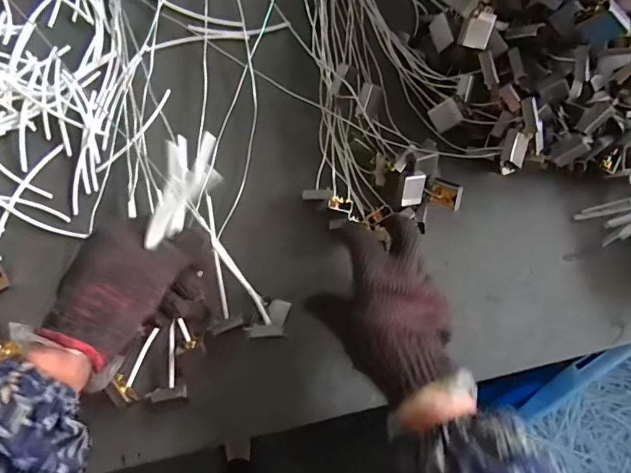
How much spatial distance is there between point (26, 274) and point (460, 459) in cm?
46.4

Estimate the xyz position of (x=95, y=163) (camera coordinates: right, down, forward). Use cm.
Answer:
(-24.9, -8.3, 51.0)

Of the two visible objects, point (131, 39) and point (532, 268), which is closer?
point (532, 268)

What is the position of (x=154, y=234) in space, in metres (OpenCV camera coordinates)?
(-0.122, -0.002, 0.341)

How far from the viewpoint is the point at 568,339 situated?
45.3 centimetres

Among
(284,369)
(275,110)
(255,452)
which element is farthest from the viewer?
(255,452)

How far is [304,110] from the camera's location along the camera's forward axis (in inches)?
20.10

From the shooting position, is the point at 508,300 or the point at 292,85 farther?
the point at 292,85

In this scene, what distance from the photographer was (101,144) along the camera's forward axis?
517 mm

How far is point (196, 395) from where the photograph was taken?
445 mm

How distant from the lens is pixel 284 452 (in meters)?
1.04

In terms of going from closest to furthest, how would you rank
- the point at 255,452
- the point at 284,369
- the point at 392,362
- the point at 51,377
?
1. the point at 51,377
2. the point at 392,362
3. the point at 284,369
4. the point at 255,452

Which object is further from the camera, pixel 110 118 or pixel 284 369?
pixel 110 118

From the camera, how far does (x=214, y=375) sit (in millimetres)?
447

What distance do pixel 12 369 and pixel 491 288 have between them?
41.9 cm

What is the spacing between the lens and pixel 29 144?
1.700ft

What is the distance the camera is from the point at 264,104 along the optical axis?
0.52 m

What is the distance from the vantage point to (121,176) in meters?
0.51

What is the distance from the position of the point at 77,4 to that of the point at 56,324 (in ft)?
1.56

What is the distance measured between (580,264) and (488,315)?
0.380ft

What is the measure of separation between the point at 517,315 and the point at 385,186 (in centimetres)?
19.4

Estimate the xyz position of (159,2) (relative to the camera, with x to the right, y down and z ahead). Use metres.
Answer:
(-0.197, -0.296, 0.566)

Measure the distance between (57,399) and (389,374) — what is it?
22.8 cm
